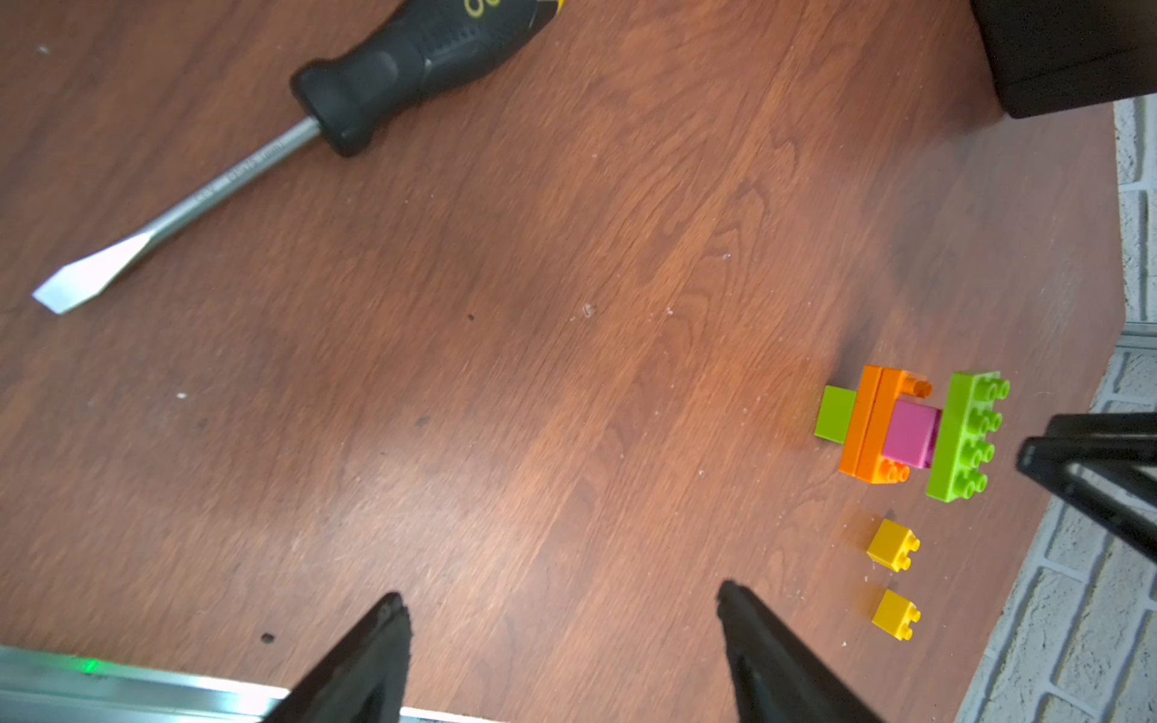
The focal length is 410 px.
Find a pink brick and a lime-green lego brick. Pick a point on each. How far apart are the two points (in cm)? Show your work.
Pink brick: at (913, 428), depth ≈ 23.4 cm
Lime-green lego brick: at (970, 417), depth ≈ 22.4 cm
Difference in the image plane ≈ 2.4 cm
Depth difference = 23.4 - 22.4 = 1.0 cm
Distance = √(difference in the image plane² + depth difference²) = √(2.4² + 1.0²) = 2.6 cm
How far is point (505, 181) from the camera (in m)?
0.150
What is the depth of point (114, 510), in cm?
11.6
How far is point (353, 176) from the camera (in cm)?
12.8
